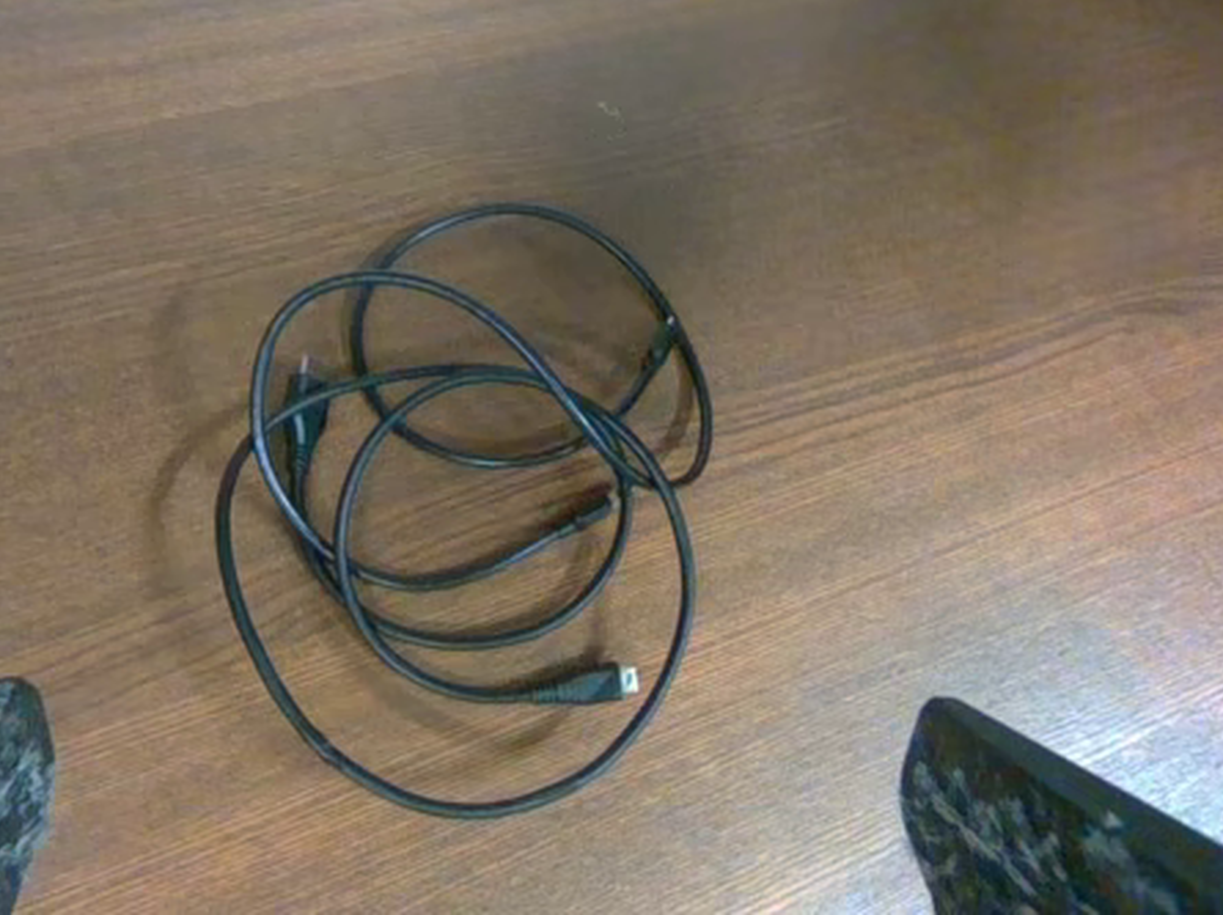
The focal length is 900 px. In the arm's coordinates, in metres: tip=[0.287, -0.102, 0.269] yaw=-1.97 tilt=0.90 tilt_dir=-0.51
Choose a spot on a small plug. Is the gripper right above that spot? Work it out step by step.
Small plug: at (608, 682)
Going straight down, the gripper lands at: (396, 809)
Gap right in the picture ≈ 0.087 m
Gap up in the picture ≈ 0.050 m
Picture right, in the arm's axes = (cos(yaw), sin(yaw)) = (cos(-1.97), sin(-1.97)) = (-0.389, -0.921)
Picture up, in the arm's axes = (-sin(yaw), cos(yaw)) = (0.921, -0.389)
Move = gap right × picture right + gap up × picture up = 0.087 × (-0.389, -0.921) + 0.050 × (0.921, -0.389) = (0.012, -0.100) m
Target = tip + move = (0.287, -0.102) + (0.012, -0.100) = (0.299, -0.202) m
Length of the move = √(0.012² + (-0.100)²) = 0.101 m
Lined up (within 0.02 m)? 0.101 ≥ 0.02, so no
